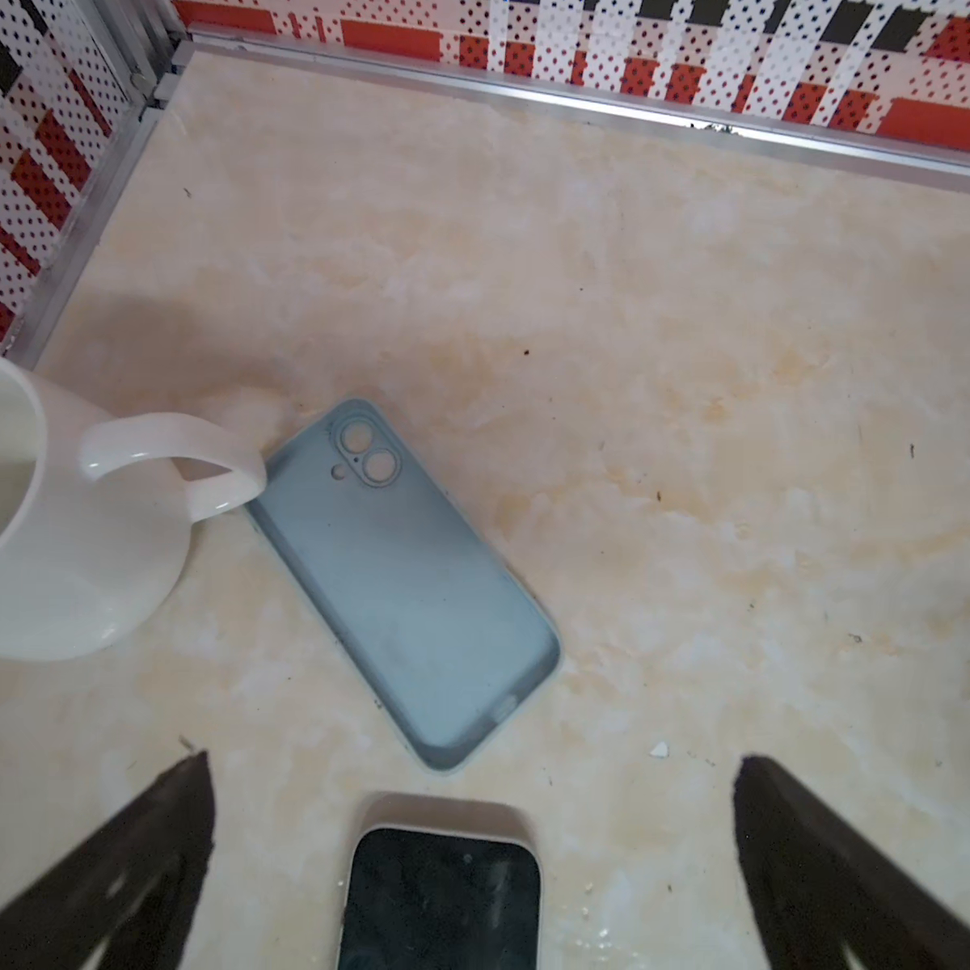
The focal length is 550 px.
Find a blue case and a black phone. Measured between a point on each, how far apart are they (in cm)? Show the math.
Blue case: at (449, 638), depth ≈ 23.3 cm
Black phone: at (443, 897), depth ≈ 20.0 cm
Gap across the image ≈ 8.0 cm
Depth gap = 23.3 − 20.0 = 3.3 cm
Straight-line distance = √(gap across the image² + depth gap²) = √(8.0² + 3.3²) = 8.7 cm
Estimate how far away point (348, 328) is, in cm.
28.2
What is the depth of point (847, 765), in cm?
22.3
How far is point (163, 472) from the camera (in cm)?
21.7
